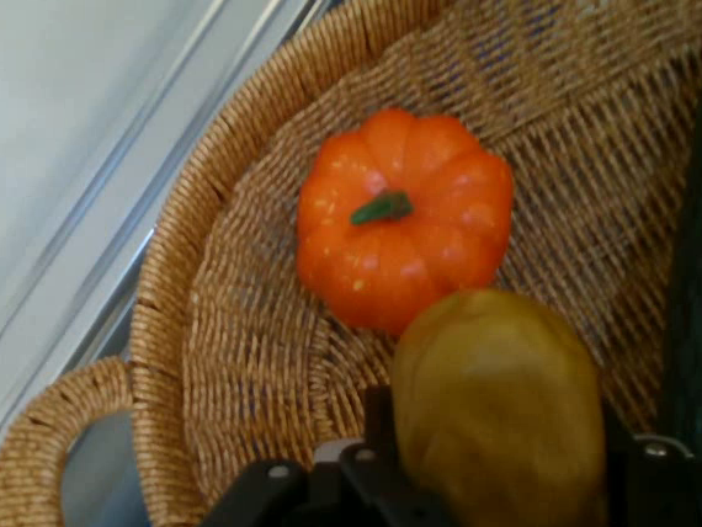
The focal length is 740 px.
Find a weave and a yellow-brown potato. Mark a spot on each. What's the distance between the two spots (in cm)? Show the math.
Weave: pixel (232, 357), depth ~ 28.6 cm
Yellow-brown potato: pixel (494, 413), depth ~ 13.4 cm
Gap in the image plane ~ 7.0 cm
Depth gap = 28.6 - 13.4 = 15.2 cm
Straight-line distance = sqrt(gap in the image plane**2 + depth gap**2) = sqrt(7.0**2 + 15.2**2) = 16.7 cm
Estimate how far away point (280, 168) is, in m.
0.294
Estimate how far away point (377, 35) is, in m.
0.276
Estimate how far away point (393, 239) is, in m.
0.257
